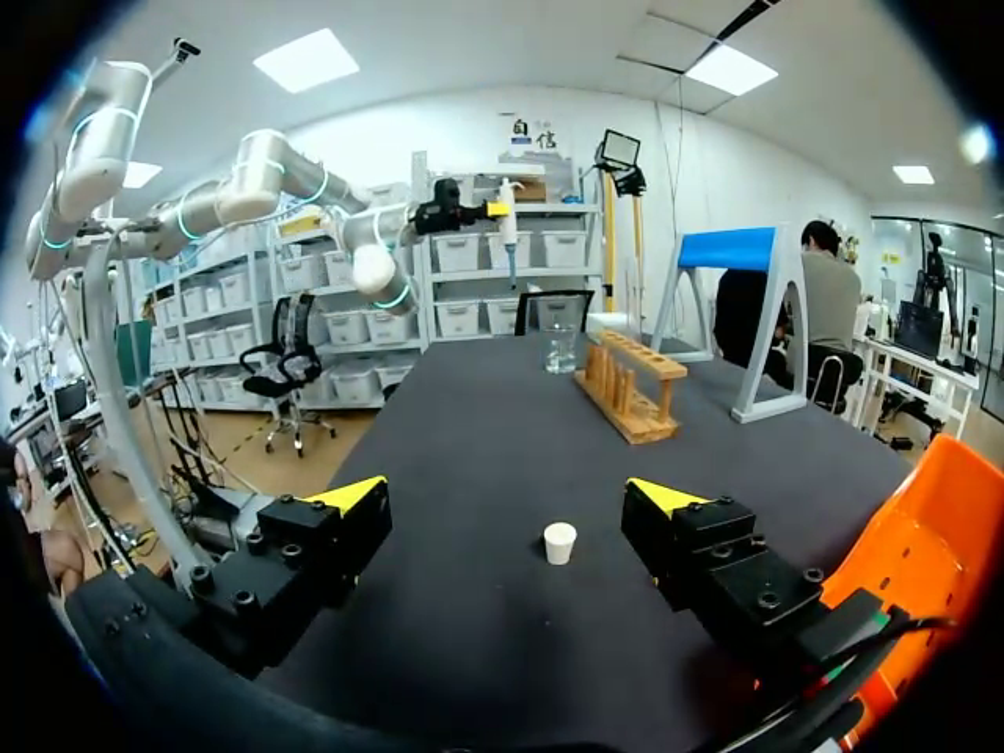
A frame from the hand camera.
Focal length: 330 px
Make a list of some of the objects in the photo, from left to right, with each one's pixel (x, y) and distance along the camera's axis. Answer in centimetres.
1. black office chair: [298, 364]; 175.0 cm
2. metal shelf: [548, 209]; 191.4 cm
3. small white cup: [559, 537]; 19.5 cm
4. black office chair: [559, 303]; 164.7 cm
5. glass beaker: [560, 356]; 60.6 cm
6. wooden test tube rack: [609, 385]; 44.7 cm

